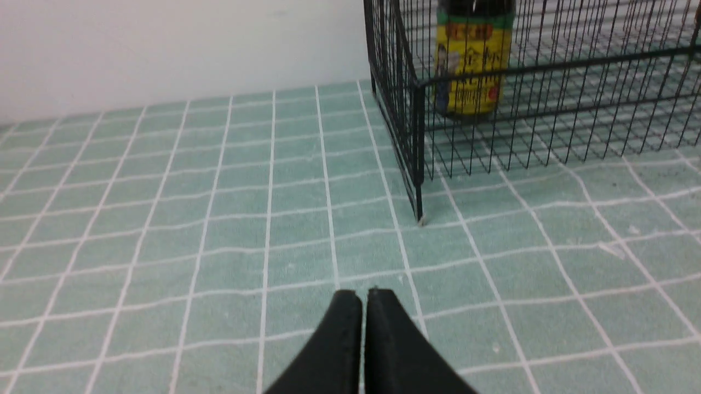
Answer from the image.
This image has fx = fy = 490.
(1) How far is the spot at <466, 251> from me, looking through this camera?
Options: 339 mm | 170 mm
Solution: 339 mm
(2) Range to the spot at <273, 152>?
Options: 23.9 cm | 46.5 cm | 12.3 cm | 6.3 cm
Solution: 46.5 cm
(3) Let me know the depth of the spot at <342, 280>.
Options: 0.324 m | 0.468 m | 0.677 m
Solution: 0.324 m
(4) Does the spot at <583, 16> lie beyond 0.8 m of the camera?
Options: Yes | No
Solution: No
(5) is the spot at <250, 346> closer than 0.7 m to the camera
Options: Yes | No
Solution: Yes
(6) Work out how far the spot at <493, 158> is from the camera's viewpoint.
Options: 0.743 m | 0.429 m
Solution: 0.429 m
